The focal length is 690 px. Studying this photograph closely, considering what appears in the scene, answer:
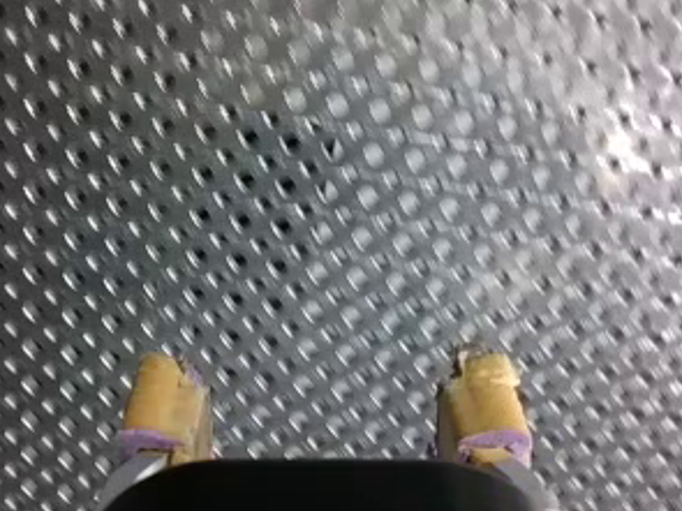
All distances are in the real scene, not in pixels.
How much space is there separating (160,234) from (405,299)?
125 mm

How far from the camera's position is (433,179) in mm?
333

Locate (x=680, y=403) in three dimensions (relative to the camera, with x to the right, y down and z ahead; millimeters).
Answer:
(172, 75, 358)

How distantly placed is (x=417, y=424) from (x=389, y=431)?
1.5 centimetres

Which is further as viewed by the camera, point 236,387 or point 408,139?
point 236,387

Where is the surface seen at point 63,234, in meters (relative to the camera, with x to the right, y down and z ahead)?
(-0.137, -0.010, 0.339)

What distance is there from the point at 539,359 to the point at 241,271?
0.156 m

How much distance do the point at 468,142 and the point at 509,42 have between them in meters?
0.047

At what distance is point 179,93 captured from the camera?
0.325 metres

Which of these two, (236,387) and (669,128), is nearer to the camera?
(669,128)

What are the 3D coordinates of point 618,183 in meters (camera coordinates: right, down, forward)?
(0.130, -0.033, 0.334)

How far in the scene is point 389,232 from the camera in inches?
13.35

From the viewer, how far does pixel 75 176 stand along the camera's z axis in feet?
1.092

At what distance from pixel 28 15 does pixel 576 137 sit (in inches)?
10.12

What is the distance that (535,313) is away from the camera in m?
0.348

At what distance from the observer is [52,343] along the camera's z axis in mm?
352

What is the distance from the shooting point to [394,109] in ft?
1.071

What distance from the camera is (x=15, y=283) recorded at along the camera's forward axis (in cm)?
34.5

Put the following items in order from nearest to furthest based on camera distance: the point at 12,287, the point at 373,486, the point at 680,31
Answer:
the point at 373,486
the point at 680,31
the point at 12,287

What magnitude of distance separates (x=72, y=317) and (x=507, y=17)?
25.4 centimetres

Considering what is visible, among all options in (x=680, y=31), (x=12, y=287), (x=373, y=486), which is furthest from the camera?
(x=12, y=287)

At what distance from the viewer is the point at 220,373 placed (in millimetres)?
356

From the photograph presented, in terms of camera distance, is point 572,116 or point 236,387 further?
point 236,387
